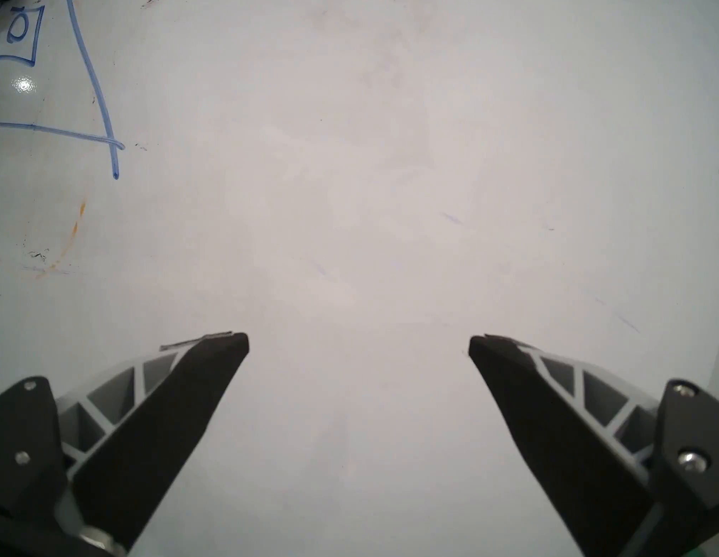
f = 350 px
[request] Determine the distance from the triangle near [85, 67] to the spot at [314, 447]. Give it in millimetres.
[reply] It comes to 301 millimetres.
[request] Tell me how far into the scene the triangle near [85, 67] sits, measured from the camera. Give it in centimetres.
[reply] Depth: 18.9 centimetres.
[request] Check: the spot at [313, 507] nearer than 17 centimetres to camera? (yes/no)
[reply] no
